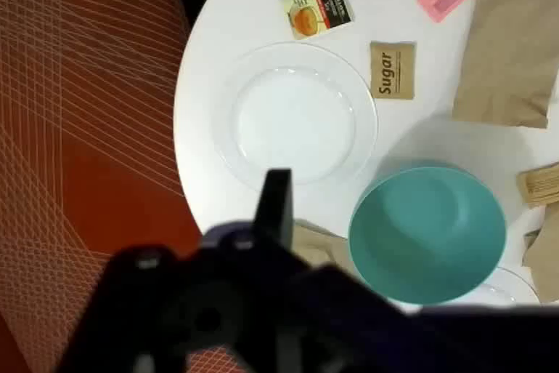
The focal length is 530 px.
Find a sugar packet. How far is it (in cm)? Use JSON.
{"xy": [393, 70], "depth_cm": 57.2}
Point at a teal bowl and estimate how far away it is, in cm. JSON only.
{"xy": [428, 236], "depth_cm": 63.4}
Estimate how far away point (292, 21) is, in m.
0.559
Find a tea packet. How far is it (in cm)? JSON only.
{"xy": [317, 8], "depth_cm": 55.4}
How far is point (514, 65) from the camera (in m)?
0.568
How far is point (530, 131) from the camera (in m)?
0.597
